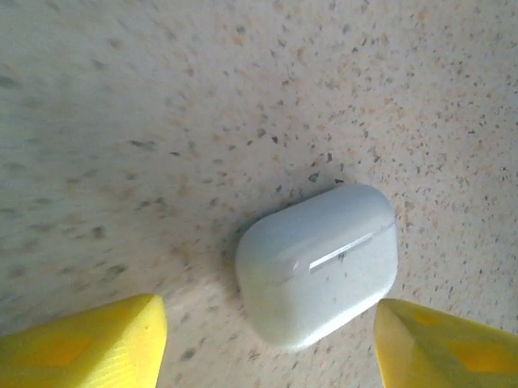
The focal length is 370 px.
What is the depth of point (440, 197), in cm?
17.0
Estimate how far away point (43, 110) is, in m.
0.088
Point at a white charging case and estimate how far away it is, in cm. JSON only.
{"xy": [316, 262], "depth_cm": 10.9}
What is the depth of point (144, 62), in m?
0.098
